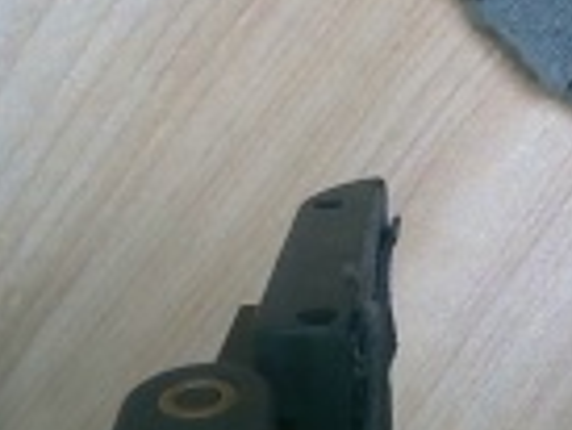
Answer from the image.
Prompt: is the camera less than 360mm away from the surface at 27,373
(Y/N)
Response: Y

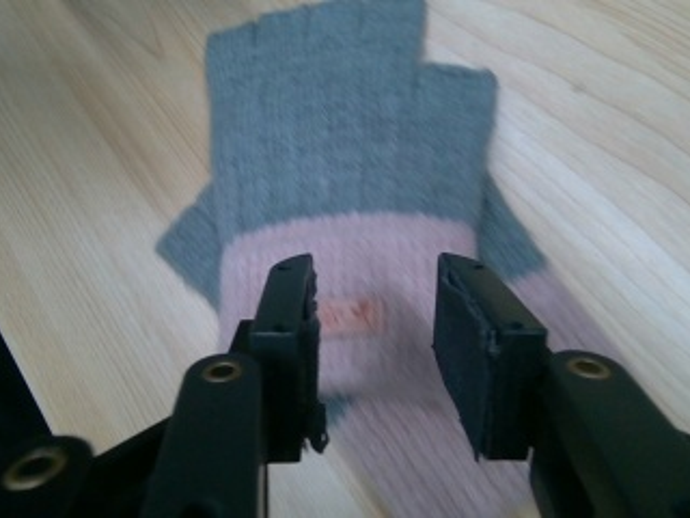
Prompt: is the camera less than 400mm away from the surface at 559,119
(Y/N)
Response: Y

